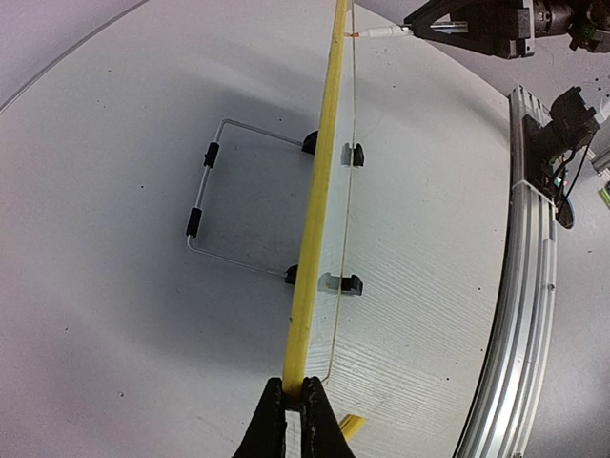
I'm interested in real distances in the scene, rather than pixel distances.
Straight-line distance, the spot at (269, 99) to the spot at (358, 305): 11 inches.
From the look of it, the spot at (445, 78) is 21 inches from the camera.
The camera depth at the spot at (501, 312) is 14 inches.
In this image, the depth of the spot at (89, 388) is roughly 9 inches.
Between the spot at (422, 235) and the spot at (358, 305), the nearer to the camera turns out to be the spot at (358, 305).
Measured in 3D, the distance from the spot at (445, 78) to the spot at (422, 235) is 14 inches.
